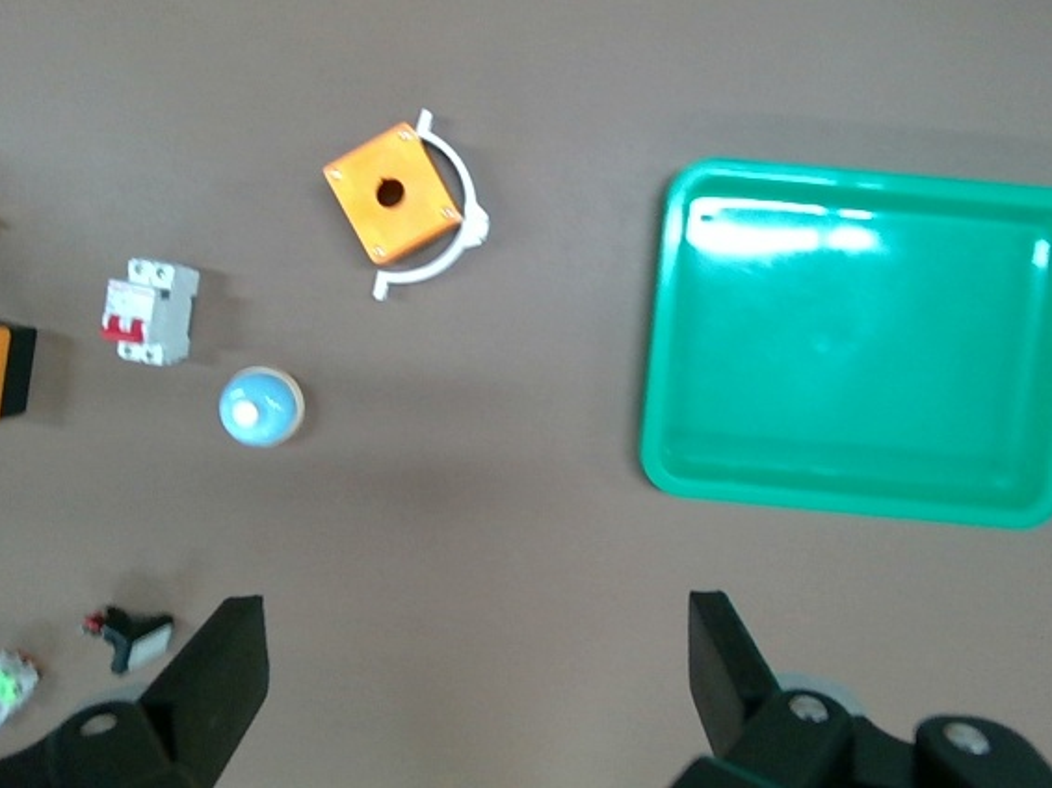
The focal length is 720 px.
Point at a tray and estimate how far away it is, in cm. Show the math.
Position in the image: (868, 350)
Edges: (857, 511), (889, 175)
Size in pixels = √((889 − 857)² + (511 − 175)²) = 338 px
Actual size ≈ 26.1 cm
Distance = focal length × actual size / size in pixels = 720 × 26.1 / 338 = 55.6 cm
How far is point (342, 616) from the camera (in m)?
0.613
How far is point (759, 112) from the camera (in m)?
0.564
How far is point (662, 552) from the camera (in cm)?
59.7
